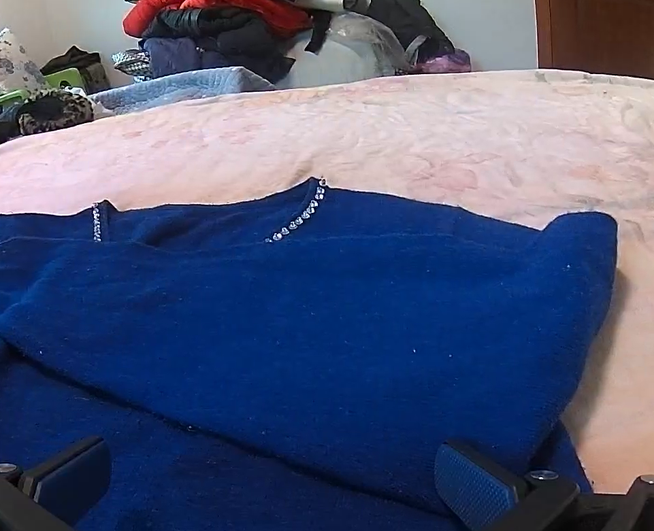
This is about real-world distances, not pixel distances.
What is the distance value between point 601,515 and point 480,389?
84mm

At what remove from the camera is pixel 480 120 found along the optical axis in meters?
0.459

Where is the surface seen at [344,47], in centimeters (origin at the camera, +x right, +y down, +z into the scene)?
(7.7, -81.9, 178.0)

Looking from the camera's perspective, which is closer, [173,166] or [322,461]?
[322,461]

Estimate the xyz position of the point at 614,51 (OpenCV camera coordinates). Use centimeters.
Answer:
(132.0, -100.3, 189.6)

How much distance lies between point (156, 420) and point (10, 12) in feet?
10.143

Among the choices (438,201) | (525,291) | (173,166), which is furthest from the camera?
(173,166)

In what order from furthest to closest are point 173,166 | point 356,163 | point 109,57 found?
point 109,57 → point 173,166 → point 356,163

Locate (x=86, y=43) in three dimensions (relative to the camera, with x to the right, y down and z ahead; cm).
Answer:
(-134.0, -133.2, 250.5)

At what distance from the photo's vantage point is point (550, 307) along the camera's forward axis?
0.592ft

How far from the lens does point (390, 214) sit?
0.962 ft

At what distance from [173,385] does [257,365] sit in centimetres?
3.4

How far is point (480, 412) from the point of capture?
15.1cm

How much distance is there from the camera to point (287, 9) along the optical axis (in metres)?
1.751

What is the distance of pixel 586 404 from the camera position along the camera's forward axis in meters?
0.160

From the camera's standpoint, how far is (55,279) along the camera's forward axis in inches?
10.46

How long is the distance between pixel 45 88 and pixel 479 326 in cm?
259.9

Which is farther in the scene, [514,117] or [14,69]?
[14,69]

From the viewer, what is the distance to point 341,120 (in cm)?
50.8

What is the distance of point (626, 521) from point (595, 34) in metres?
2.428

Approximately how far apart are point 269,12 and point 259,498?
1.860 meters

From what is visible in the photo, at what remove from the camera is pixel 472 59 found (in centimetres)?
213.0

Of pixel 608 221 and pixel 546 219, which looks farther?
pixel 546 219
